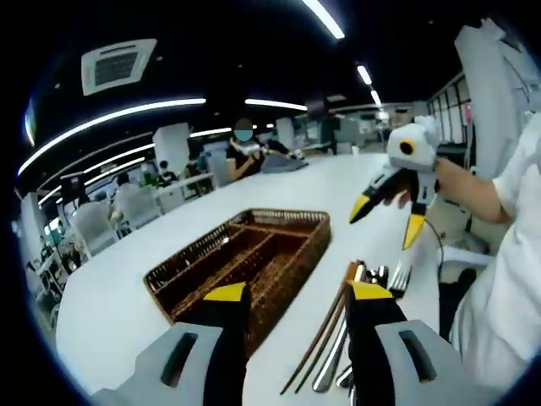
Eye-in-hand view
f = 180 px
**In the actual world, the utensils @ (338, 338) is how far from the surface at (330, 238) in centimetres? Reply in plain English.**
About 22.9 centimetres apart.

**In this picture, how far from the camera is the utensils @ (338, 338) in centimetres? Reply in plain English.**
16.0 centimetres from the camera.

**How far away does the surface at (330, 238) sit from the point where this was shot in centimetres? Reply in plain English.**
It's 37.0 centimetres away.

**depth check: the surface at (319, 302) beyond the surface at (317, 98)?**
No

